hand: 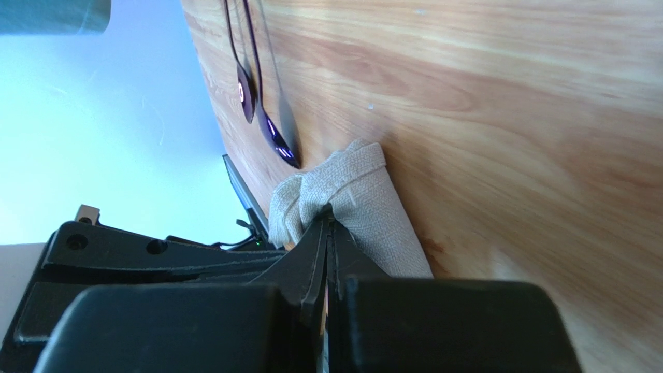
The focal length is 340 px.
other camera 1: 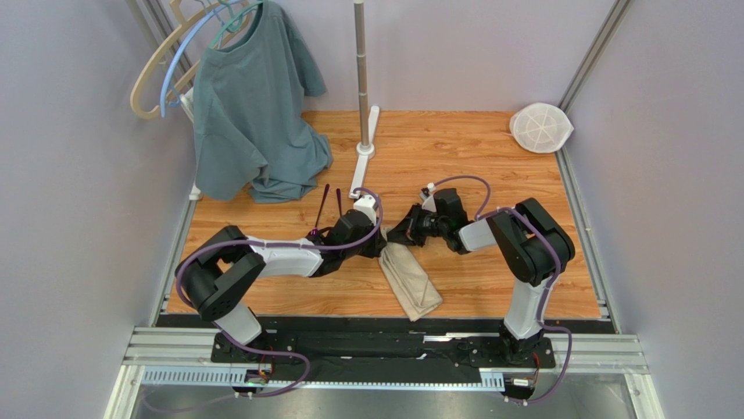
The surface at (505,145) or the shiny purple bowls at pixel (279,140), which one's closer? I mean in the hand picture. The surface at (505,145)
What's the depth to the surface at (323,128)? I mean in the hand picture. Around 0.18 meters
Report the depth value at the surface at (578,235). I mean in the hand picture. Around 0.07 meters
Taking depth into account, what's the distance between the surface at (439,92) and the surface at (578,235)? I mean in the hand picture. Around 0.05 meters
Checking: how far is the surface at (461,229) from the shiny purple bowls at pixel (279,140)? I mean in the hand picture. Around 0.16 meters
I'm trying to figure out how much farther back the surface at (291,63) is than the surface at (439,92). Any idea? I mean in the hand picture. Around 0.10 meters
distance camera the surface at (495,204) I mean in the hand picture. Around 0.09 meters
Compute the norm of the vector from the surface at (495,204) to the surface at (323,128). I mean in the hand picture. Around 0.11 meters
